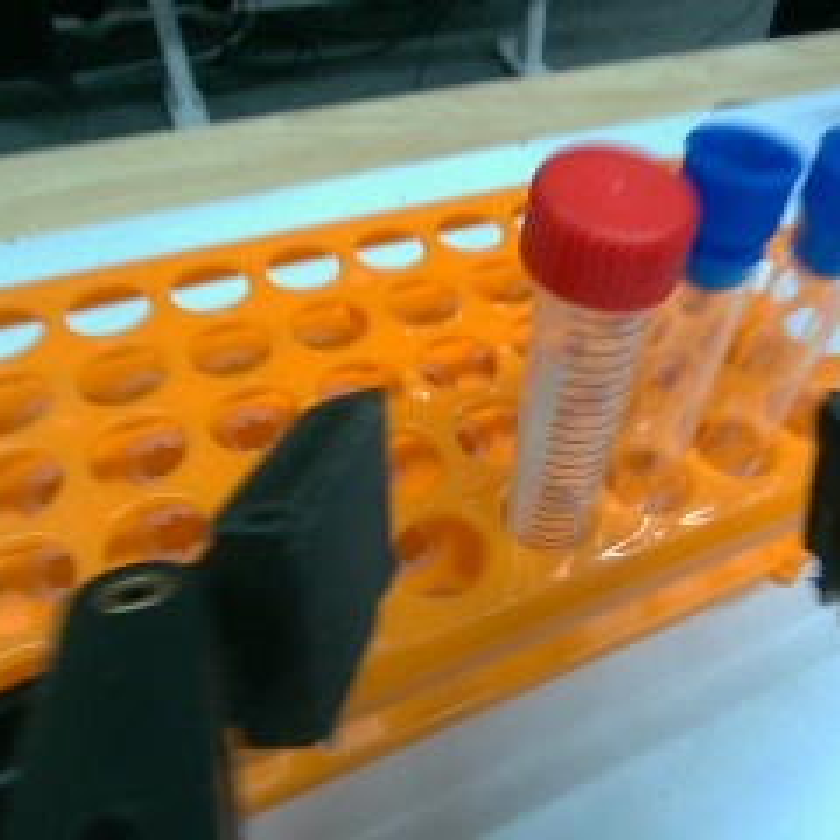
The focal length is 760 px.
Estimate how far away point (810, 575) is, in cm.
19.9
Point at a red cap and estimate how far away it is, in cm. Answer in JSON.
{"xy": [610, 211], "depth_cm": 8.9}
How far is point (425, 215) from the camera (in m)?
0.207
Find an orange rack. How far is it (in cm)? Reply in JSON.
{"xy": [33, 425], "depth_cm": 15.0}
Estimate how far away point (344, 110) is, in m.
0.381
